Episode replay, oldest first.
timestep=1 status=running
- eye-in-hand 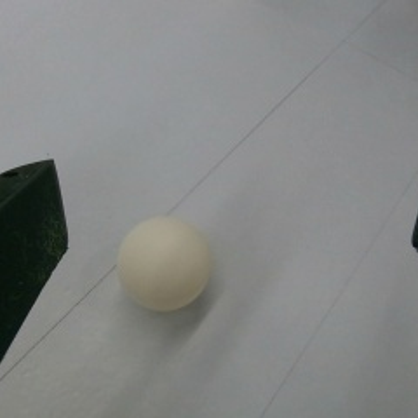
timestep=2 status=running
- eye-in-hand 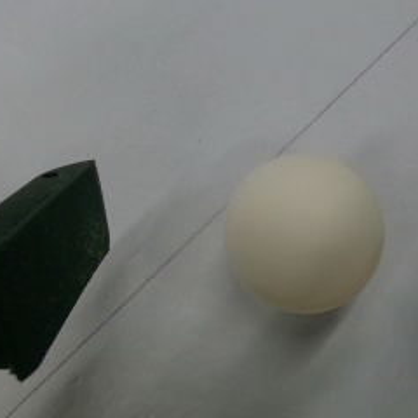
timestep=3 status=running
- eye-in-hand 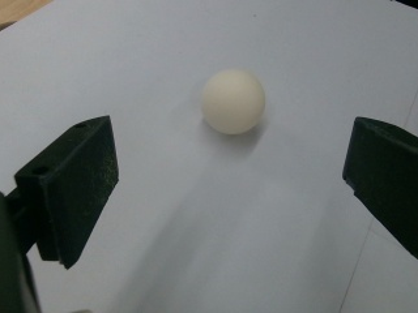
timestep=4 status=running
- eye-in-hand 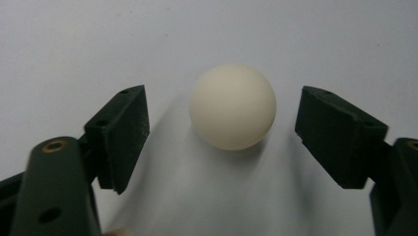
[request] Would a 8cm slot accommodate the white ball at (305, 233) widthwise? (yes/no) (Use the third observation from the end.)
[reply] Yes
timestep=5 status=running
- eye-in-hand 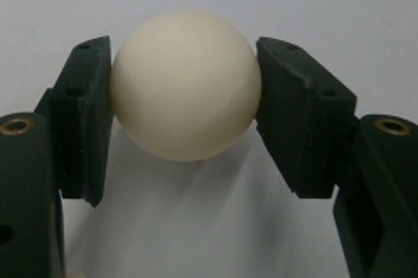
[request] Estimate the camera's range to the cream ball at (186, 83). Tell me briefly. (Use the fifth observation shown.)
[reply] That's 7.6cm.
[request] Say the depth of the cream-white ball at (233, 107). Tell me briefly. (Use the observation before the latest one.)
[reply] About 8.3cm from the camera.
